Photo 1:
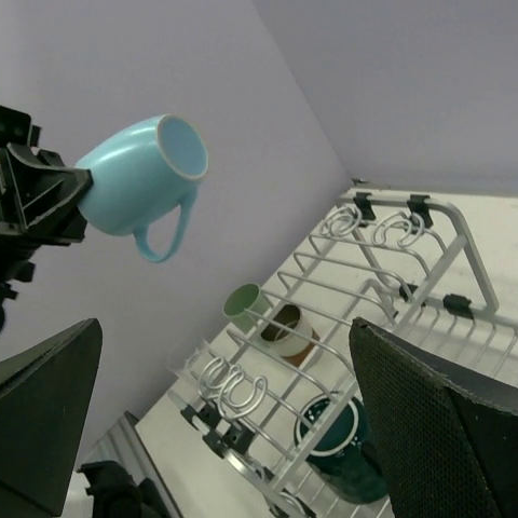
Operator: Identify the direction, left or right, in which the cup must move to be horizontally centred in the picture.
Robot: left
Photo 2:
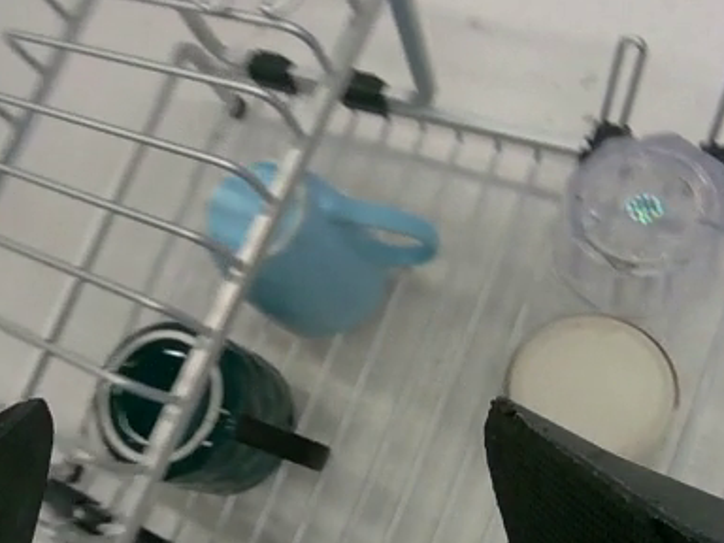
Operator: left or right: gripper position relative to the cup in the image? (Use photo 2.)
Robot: right
